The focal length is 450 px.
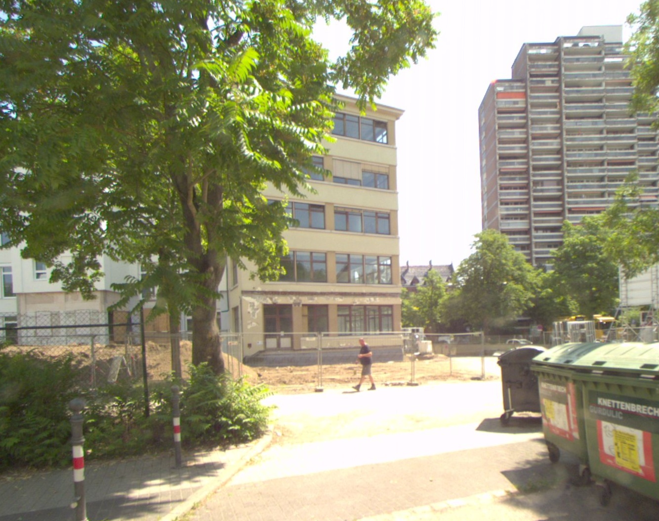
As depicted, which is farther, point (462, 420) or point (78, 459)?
point (462, 420)

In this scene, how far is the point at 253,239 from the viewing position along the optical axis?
20.8 feet

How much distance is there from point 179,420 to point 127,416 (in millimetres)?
916

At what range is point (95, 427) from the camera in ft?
22.7

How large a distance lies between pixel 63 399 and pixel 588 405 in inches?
255

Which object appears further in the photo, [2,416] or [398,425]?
[398,425]

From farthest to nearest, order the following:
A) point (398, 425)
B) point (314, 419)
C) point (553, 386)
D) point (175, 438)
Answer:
point (314, 419)
point (398, 425)
point (175, 438)
point (553, 386)

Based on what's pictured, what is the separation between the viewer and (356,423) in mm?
9176

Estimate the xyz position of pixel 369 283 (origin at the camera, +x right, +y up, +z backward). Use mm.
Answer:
(4172, -2310, -43870)

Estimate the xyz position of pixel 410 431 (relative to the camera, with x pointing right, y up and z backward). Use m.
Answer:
(1.57, -3.23, -8.01)

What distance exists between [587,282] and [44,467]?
37.2 m

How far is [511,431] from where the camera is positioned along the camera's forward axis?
7562mm

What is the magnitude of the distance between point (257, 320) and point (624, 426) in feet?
104

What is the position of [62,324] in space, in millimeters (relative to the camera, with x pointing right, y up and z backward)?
(-20322, -5247, -37356)

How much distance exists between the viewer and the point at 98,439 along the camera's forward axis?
22.1 feet

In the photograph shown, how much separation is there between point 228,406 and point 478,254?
41.6 m

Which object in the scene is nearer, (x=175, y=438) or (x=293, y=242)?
(x=175, y=438)

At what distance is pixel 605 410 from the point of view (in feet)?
10.7

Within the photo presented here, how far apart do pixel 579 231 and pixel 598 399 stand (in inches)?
1515

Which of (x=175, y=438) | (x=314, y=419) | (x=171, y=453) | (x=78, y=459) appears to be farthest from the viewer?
(x=314, y=419)

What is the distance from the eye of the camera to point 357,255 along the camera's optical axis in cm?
3758

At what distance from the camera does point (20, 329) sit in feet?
124

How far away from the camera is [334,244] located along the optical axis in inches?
1448
